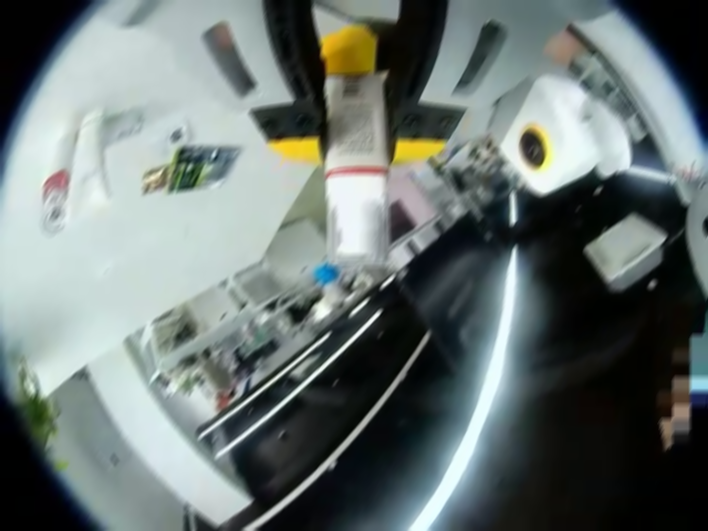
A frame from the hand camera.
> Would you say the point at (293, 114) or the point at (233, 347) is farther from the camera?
point at (233, 347)
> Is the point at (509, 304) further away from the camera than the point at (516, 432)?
yes
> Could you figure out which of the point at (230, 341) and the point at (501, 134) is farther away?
point at (230, 341)
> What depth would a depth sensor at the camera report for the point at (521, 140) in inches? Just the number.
3.9
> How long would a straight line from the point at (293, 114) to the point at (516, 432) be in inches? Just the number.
85.3
